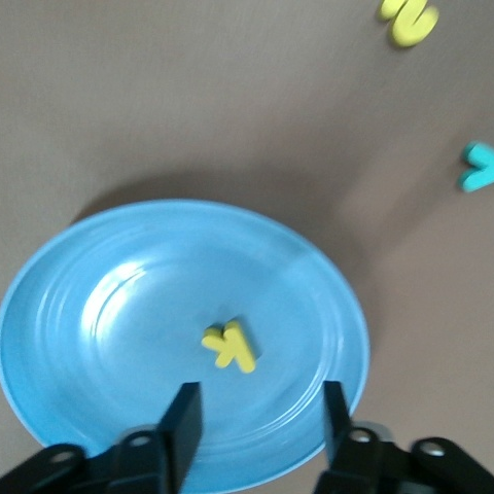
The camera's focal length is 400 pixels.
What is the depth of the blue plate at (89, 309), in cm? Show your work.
Actual size: about 19.2 cm
Edge pixels: (12, 281), (358, 402)
Apparent size = sqrt((358 - 12)^2 + (402 - 281)^2) = 367 px
Depth = focal length * actual size / apparent size = 400 * 19.2 / 367 = 20.9 cm
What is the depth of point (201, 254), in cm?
20.9
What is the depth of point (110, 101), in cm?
18.5
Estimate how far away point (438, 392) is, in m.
0.273
